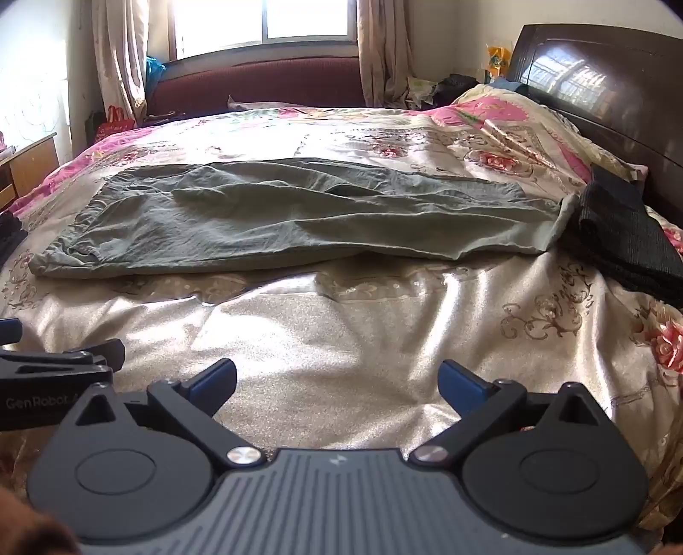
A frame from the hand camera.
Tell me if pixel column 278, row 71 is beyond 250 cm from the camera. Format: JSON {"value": false}
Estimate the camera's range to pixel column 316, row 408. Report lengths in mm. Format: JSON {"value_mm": 172}
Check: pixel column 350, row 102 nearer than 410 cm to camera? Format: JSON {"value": true}
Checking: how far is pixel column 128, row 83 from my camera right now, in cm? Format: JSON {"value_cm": 152.0}
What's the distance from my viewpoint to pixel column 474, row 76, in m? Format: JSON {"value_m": 1.593}
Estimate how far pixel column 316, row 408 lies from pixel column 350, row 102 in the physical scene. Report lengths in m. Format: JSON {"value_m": 2.177}
